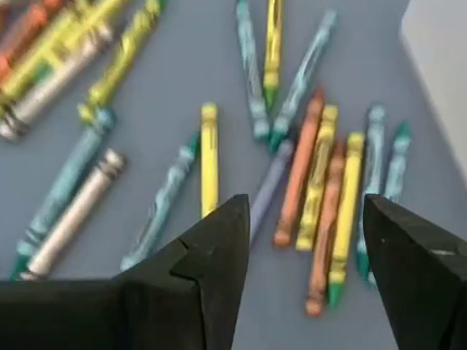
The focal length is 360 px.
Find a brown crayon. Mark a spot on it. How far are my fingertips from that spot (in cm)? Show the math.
Where the fingertips would meet: at (310, 212), depth ≈ 10.9 cm
Brown crayon: at (315, 105), depth ≈ 19.4 cm
Ahead = object depth − fingertip depth = 19.4 − 10.9 = 8.5 cm
Right of the fingertips ≈ 1.1 cm
Down from the fingertips ≈ -4.4 cm
Distance = √(ahead² + right² + down²) = √(8.5² + 1.1² + (-4.4)²) = 9.6 cm
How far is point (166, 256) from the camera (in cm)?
6.7
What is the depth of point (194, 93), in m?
0.19
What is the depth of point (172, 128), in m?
0.19
